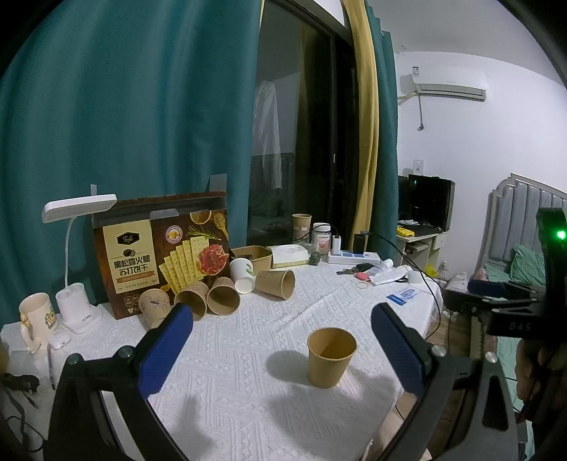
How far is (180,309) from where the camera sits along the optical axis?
0.324 ft

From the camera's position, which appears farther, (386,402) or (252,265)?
(252,265)

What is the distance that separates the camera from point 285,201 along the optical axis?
1.509 meters

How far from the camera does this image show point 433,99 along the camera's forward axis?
147.6 cm

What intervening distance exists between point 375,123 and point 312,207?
0.667 meters

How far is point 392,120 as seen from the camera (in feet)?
3.378

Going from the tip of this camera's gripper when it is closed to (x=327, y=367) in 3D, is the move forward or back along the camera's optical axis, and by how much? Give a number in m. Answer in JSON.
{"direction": "forward", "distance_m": 0.123}

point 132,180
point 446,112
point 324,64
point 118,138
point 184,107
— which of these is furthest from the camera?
point 446,112

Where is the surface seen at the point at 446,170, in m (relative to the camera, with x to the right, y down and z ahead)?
(1.615, -0.696, 1.582)

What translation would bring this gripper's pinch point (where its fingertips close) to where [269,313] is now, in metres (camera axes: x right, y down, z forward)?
(-0.027, 0.127, 0.343)

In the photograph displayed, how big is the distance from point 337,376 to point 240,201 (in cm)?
54.0

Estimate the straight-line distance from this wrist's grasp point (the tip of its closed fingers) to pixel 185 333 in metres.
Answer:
0.060

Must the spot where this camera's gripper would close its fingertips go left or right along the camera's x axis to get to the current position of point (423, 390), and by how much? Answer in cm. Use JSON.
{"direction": "right", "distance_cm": 5.1}

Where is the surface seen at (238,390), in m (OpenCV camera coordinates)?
(-0.064, 0.224, 0.267)

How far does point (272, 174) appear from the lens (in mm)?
1537

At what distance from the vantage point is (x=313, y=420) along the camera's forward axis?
21.8 cm

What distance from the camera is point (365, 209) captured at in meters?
1.150

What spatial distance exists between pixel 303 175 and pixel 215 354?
125.0cm

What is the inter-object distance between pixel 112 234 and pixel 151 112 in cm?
32.7

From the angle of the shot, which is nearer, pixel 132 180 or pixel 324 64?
pixel 132 180

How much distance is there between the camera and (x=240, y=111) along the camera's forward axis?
52.9cm

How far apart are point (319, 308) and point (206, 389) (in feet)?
1.046

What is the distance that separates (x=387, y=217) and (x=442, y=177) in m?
1.189

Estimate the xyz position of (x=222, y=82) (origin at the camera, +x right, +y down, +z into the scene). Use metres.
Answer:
(-0.165, -0.449, 0.475)

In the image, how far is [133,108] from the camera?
37.2 cm

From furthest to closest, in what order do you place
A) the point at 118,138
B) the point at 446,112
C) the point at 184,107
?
the point at 446,112
the point at 184,107
the point at 118,138

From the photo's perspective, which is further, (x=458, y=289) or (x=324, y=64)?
(x=458, y=289)
